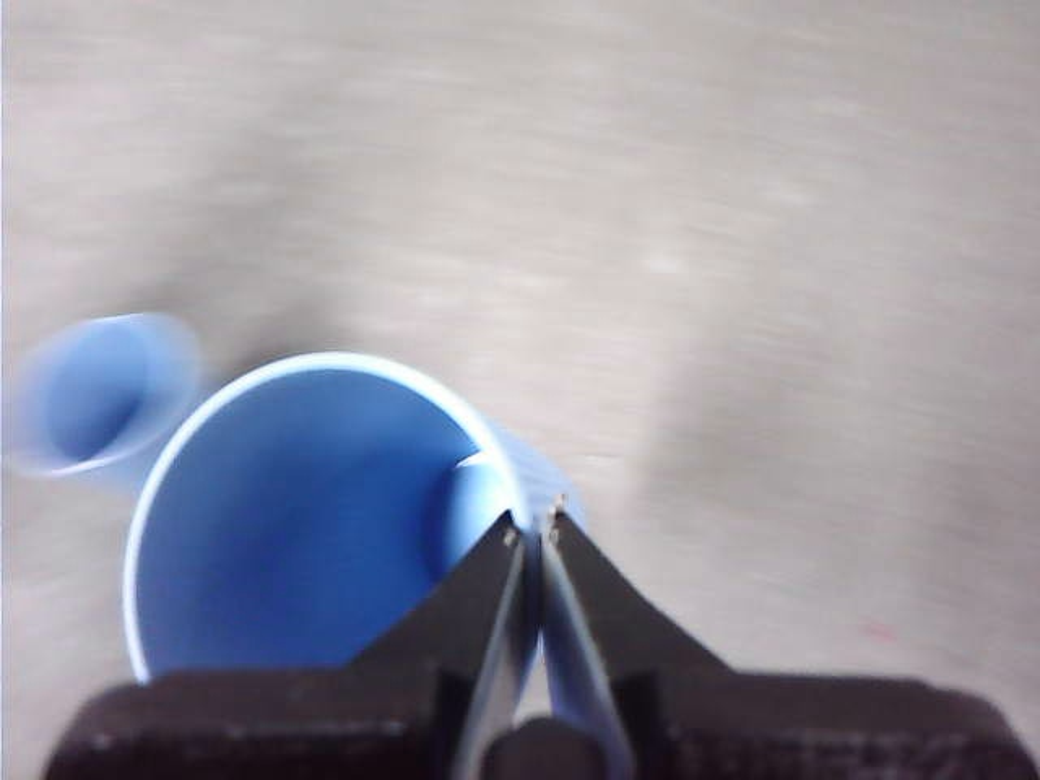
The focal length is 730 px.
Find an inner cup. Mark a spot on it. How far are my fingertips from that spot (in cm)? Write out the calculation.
Where the fingertips would meet: pixel (532, 529), depth: about 13.4 cm
Inner cup: pixel (301, 515), depth: about 18.4 cm
Forward = object depth - fingertip depth = 18.4 - 13.4 = 5.0 cm
Right of the fingertips: about -5.8 cm
Down from the fingertips: about 0.6 cm
Distance = sqrt(forward^2 + right^2 + down^2) = sqrt(5.0^2 + (-5.8)^2 + 0.6^2) = 7.7 cm
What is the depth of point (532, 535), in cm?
11.9
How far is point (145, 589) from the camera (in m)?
0.140
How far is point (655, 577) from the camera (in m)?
0.379
